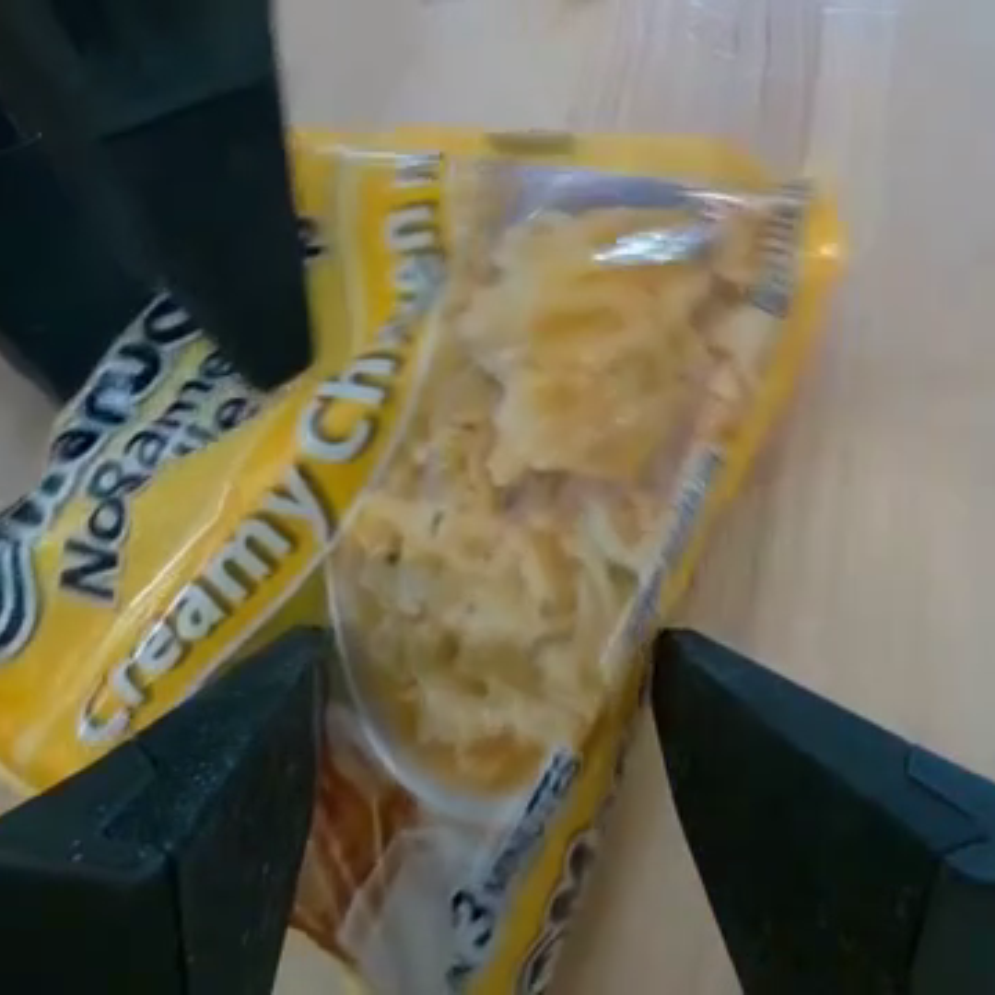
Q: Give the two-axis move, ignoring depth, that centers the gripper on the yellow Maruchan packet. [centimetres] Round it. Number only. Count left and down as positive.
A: [+0, -2]
